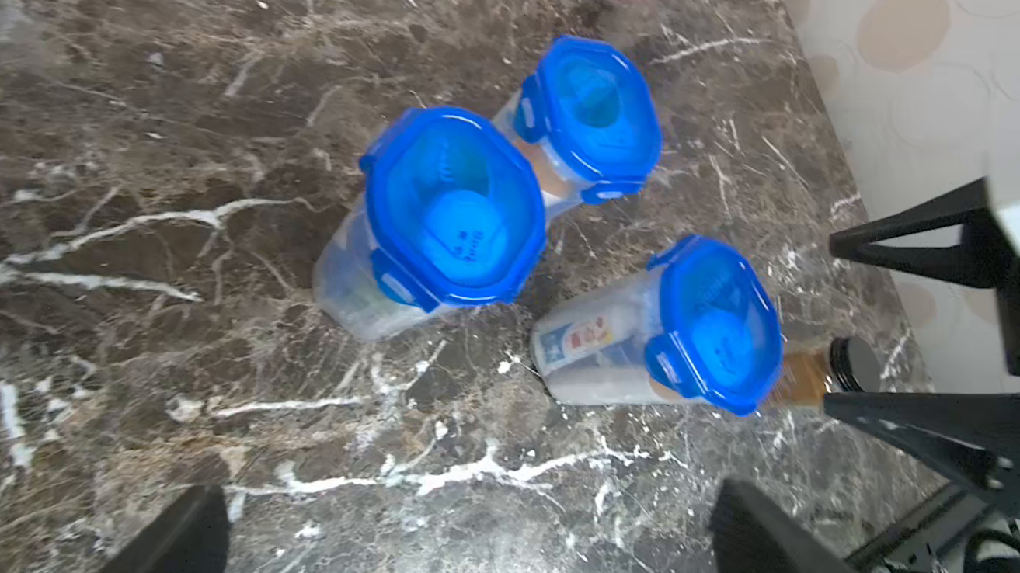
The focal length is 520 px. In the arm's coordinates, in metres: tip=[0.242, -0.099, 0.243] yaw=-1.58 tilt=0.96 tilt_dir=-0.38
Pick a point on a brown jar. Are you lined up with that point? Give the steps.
Brown jar: pixel (841, 365)
Spot straight below the gripper: (274, 473)
Gap right in the image ≈ 0.389 m
Gap up in the image ≈ 0.067 m
Image right, in the arm's axes = (cos(yaw), sin(yaw)) = (cos(-1.58), sin(-1.58)) = (-0.009, -1.000)
Image up, in the arm's axes = (-sin(yaw), cos(yaw)) = (1.000, -0.009)
Move = gap right × image right + gap up × image up = 0.389 × (-0.009, -1.000) + 0.067 × (1.000, -0.009) = (0.063, -0.390) m
New position = tip + move = (0.242, -0.099) + (0.063, -0.390) = (0.305, -0.489) m
Distance to move = √(0.063² + (-0.390)²) = 0.395 m
Lined up (within 0.02 m)? 0.395 ≥ 0.02, so no
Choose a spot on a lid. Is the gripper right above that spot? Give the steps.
Lid: pixel (453, 187)
Spot straight below the gripper: (274, 473)
Gap right in the image ≈ 0.040 m
Gap up in the image ≈ 0.110 m
Image right, in the arm's axes = (cos(yaw), sin(yaw)) = (cos(-1.58), sin(-1.58)) = (-0.009, -1.000)
Image up, in the arm's axes = (-sin(yaw), cos(yaw)) = (1.000, -0.009)
Move = gap right × image right + gap up × image up = 0.040 × (-0.009, -1.000) + 0.110 × (1.000, -0.009) = (0.110, -0.041) m
New position = tip + move = (0.242, -0.099) + (0.110, -0.041) = (0.352, -0.140) m
Distance to move = √(0.110² + (-0.041)²) = 0.117 m
Lined up (within 0.02 m)? 0.117 ≥ 0.02, so no
